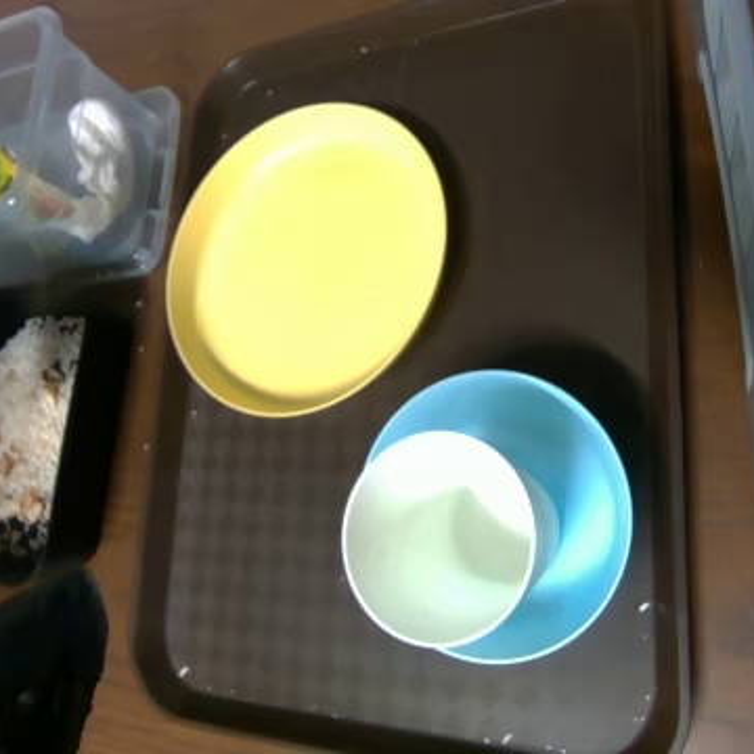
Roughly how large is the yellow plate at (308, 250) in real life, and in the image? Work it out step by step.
Physical size ≈ 18.4 cm
Edges: (233, 407), (379, 114)
Apparent size = √((379 - 233)² + (407 - 114)²) = 327 px
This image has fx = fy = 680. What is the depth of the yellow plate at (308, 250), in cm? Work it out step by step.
Depth = focal length · physical size / apparent size = 680 · 18.4 / 327 = 38.3 cm
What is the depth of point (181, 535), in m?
0.400
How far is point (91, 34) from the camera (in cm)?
53.5
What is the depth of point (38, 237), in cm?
41.2
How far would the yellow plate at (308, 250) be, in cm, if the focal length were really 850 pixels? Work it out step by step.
Depth = focal length · physical size / apparent size = 850 · 18.4 / 327 = 47.8 cm
